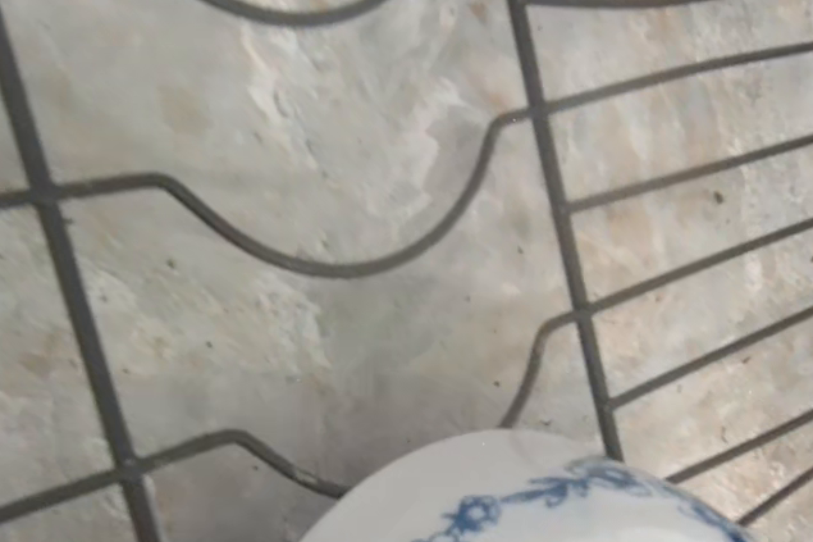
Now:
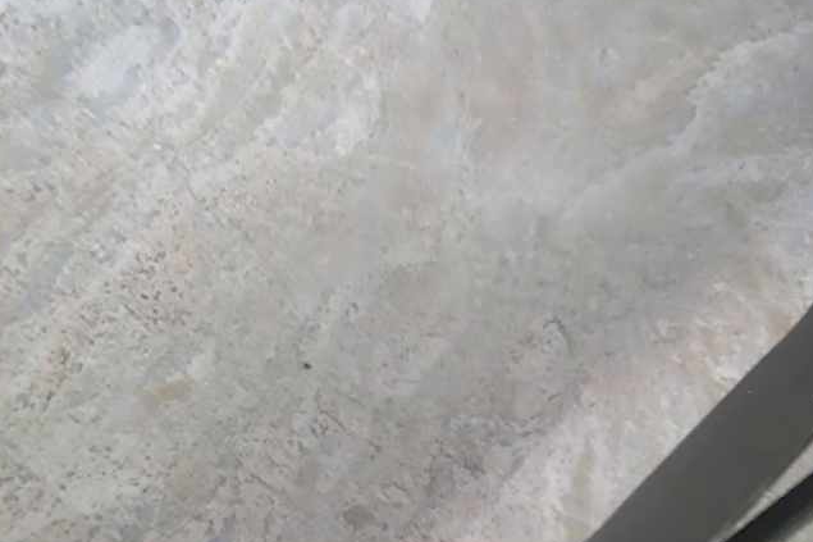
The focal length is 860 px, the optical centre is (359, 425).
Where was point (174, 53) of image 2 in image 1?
out of view
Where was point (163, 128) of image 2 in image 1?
out of view
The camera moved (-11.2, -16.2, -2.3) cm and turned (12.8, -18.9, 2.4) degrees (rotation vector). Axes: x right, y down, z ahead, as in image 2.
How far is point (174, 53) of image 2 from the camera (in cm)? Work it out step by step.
In image 1: out of view, so can't triangulate
Estimated depth ~ 19.9 cm
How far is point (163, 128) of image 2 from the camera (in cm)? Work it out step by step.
In image 1: out of view, so can't triangulate
Estimated depth ~ 19.4 cm
